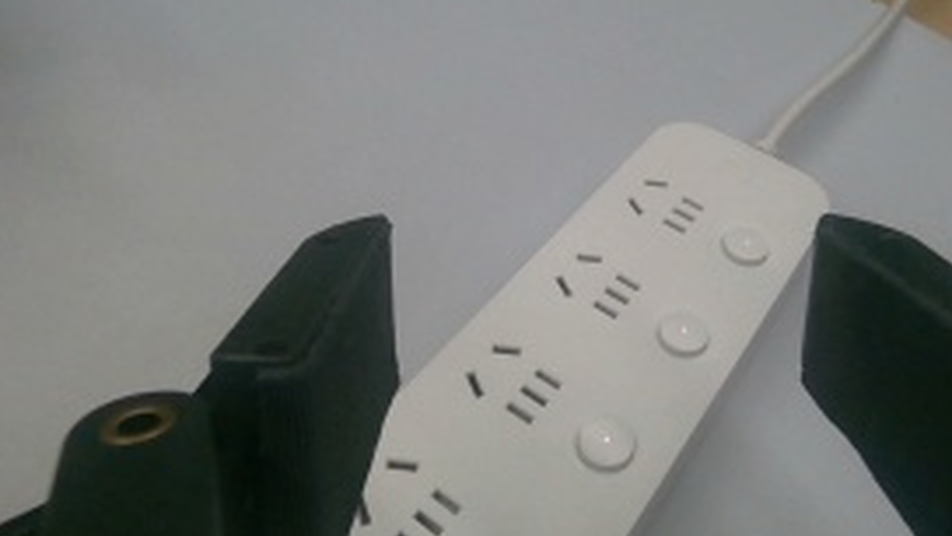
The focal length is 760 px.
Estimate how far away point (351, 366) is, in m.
0.08
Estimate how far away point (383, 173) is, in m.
0.29
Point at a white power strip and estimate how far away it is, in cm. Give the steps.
Location: (544, 422)
Endpoints: (449, 345), (667, 478)
Apparent span = sqrt((667 - 449)**2 + (478 - 345)**2) = 255 px
True span ~ 6.6 cm
Depth = focal length * true span / apparent span = 760 * 6.6 / 255 = 19.7 cm
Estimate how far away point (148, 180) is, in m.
0.28
